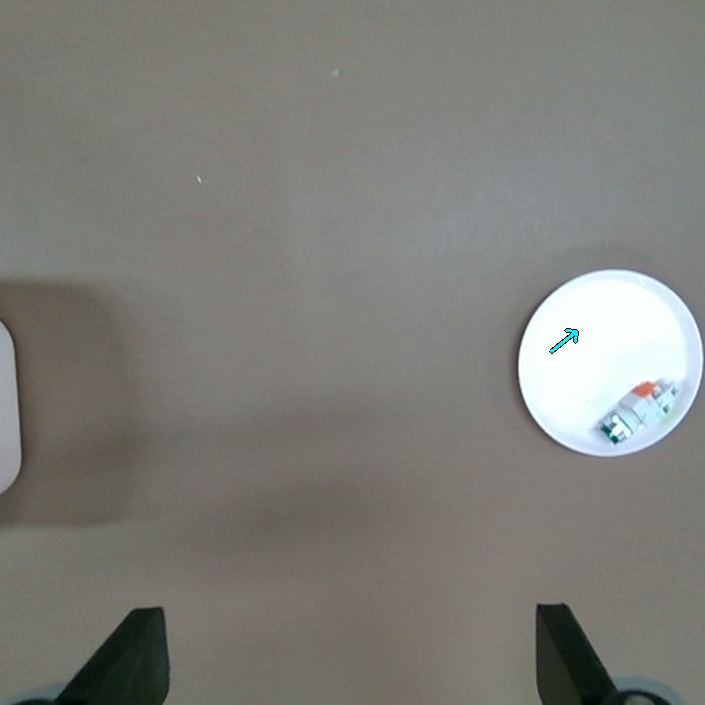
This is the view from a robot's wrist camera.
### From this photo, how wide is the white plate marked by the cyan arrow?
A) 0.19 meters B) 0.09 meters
A

